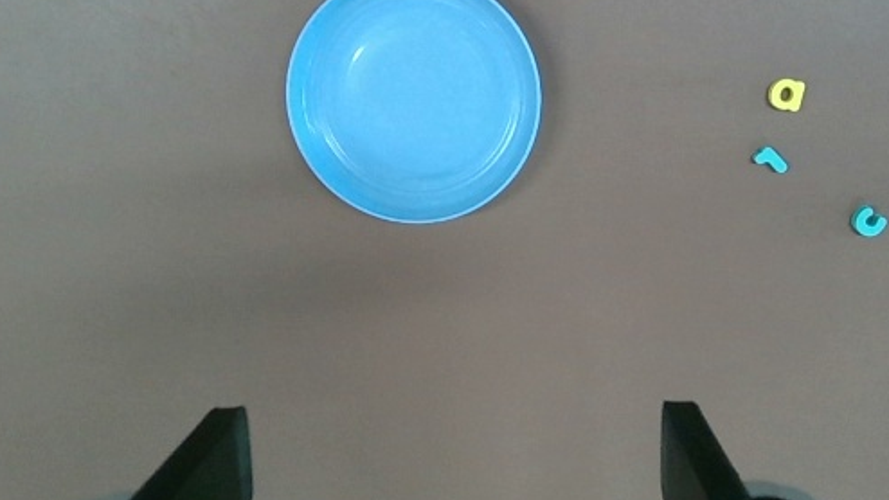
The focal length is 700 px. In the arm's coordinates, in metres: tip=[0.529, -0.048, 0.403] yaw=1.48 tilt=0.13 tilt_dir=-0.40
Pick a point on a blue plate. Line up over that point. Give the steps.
Blue plate: at (413, 76)
Going straight down, the gripper lands at: (510, 130)
Offset right in the picture ≈ -0.076 m
Offset up in the picture ≈ 0.043 m
Picture right, in the arm's axes = (cos(yaw), sin(yaw)) = (cos(1.48), sin(1.48)) = (0.091, 0.996)
Picture up, in the arm's axes = (-sin(yaw), cos(yaw)) = (-0.996, 0.091)
Move = offset right × picture right + offset up × picture up = -0.076 × (0.091, 0.996) + 0.043 × (-0.996, 0.091) = (-0.050, -0.072) m
Goal = tip + move = (0.529, -0.048) + (-0.050, -0.072) = (0.479, -0.120) m
Length of the move = √((-0.050)² + (-0.072)²) = 0.088 m
Lined up to begin with (within 0.02 m)? 0.088 ≥ 0.02, so no
